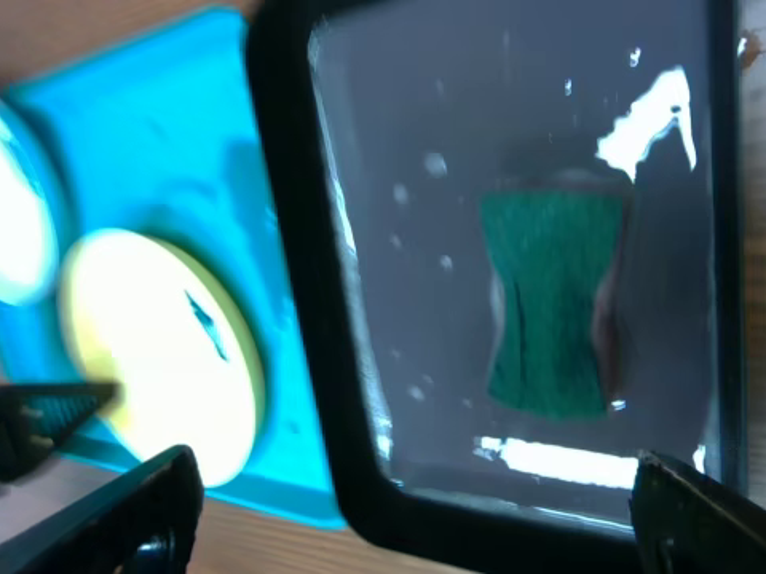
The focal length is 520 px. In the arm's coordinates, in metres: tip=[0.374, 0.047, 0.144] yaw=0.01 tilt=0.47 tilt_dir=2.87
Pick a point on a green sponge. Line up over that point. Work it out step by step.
Green sponge: at (549, 303)
Going straight down, the gripper lands at: (556, 290)
Gap right in the image: about -0.002 m
Gap up in the image: about -0.006 m
Image right, in the arm's axes = (cos(yaw), sin(yaw)) = (cos(0.01), sin(0.01)) = (1.000, 0.010)
Image up, in the arm's axes = (-sin(yaw), cos(yaw)) = (-0.010, 1.000)
Move = gap right * image right + gap up * image up = -0.002 * (1.000, 0.010) + (-0.006) * (-0.010, 1.000) = (-0.002, -0.006) m
Goal = tip + move = (0.374, 0.047) + (-0.002, -0.006) = (0.372, 0.041) m
Distance to move = sqrt((-0.002)^2 + (-0.006)^2) = 0.006 m
Already lined up (within 0.02 m)? 0.006 < 0.02, so yes
